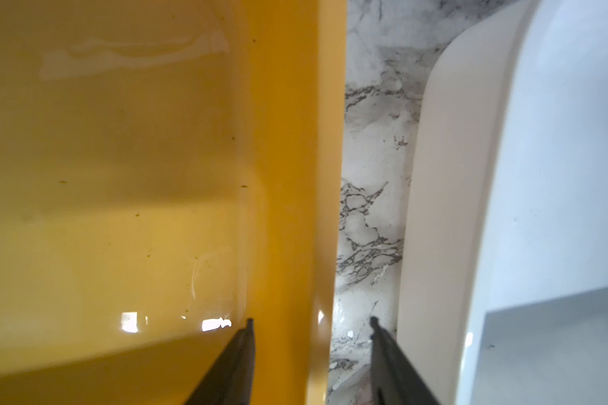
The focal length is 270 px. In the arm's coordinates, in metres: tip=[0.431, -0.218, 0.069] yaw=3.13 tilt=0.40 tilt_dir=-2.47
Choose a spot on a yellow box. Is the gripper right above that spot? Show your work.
Yellow box: pixel (82, 154)
Where the gripper would land: (307, 340)
Error right in the picture ~ -0.081 m
Error up in the picture ~ 0.060 m
Picture right, in the arm's axes = (cos(yaw), sin(yaw)) = (cos(3.13), sin(3.13)) = (-1.000, 0.012)
Picture up, in the arm's axes = (-sin(yaw), cos(yaw)) = (-0.012, -1.000)
Move = error right * picture right + error up * picture up = -0.081 * (-1.000, 0.012) + 0.060 * (-0.012, -1.000) = (0.080, -0.061) m
Goal = tip + move = (0.431, -0.218) + (0.080, -0.061) = (0.511, -0.279) m
Distance to move = sqrt(0.080**2 + (-0.061)**2) = 0.101 m
Lined up (within 0.02 m)? 0.101 >= 0.02, so no
